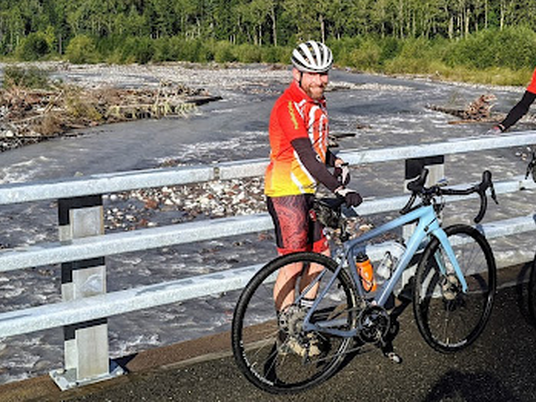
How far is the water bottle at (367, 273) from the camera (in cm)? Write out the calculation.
Edges: (360, 254), (372, 291)
Physical size ≈ 23.4 cm
Size in the image = √((372 − 360)² + (291 − 254)²) = 39 px
Focal length ≈ 720 px
Distance from the camera = focal length × physical size / size in the image = 720 × 23.4 / 39 = 432.0 cm
